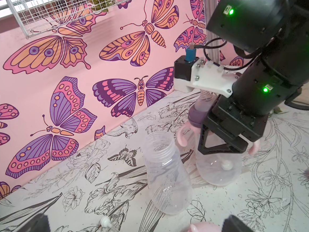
Project the fingertip-to-pink-set bottle seen at (x=217, y=170) vector onto the approach axis: how long is it? A rough figure will do. Answer: 19 cm.
How much left-right adjustment before the fingers are lined up with the pink-set bottle seen at (x=217, y=170)? A rough figure will do. Answer: Right 15 cm.
